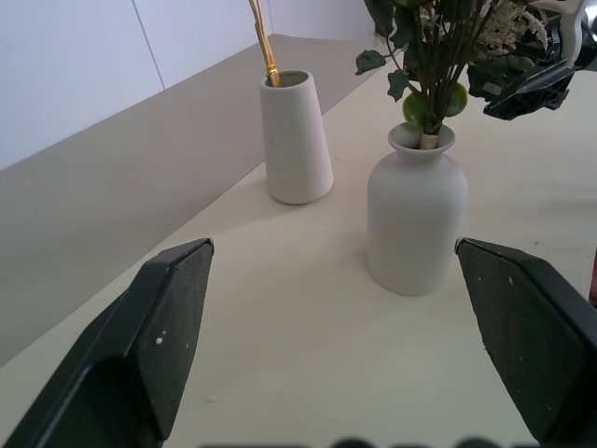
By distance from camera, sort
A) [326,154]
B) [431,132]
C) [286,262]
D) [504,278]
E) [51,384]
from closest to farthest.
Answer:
[51,384] < [504,278] < [431,132] < [286,262] < [326,154]

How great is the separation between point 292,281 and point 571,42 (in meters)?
0.282

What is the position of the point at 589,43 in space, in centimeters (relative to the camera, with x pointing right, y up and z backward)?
(20.1, 12.6, -25.0)

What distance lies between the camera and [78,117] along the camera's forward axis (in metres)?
0.696

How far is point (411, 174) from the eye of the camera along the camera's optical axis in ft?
0.861

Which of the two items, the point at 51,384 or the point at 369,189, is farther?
the point at 369,189

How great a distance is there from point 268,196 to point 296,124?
112mm

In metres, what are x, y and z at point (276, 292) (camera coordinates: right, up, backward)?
(-0.021, -0.064, -0.348)

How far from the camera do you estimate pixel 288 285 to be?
1.159ft

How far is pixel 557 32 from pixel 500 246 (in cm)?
24.2

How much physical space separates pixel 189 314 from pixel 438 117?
23.5cm

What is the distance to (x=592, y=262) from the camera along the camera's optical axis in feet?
1.085

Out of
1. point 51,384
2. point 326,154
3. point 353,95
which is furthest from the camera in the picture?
point 353,95

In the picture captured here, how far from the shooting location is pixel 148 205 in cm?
48.4

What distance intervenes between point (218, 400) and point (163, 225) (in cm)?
24.3

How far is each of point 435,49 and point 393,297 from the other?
0.202 m

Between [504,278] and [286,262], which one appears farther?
[286,262]

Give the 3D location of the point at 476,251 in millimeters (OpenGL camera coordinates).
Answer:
(46, -7, -94)

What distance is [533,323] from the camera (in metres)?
0.071

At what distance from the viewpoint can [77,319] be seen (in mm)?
352

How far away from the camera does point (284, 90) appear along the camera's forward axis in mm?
363

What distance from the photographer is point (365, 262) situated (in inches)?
14.26
